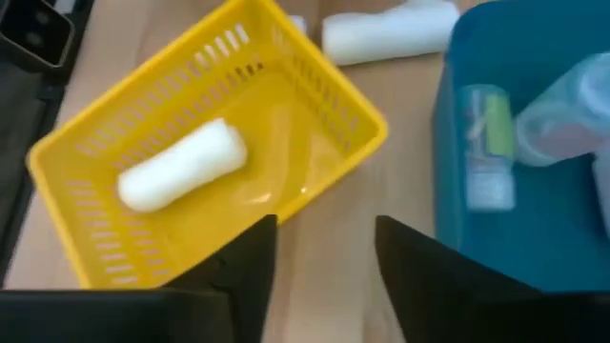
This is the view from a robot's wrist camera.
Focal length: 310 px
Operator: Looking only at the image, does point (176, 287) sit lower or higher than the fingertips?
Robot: lower
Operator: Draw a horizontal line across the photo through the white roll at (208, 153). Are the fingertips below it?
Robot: yep
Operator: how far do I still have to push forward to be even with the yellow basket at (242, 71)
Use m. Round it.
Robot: 0.12
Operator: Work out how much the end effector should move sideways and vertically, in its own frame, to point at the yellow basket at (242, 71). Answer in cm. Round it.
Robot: left 5, then up 5
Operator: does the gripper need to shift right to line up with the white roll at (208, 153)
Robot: nope
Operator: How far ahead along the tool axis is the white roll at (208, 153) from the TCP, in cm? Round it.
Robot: 8
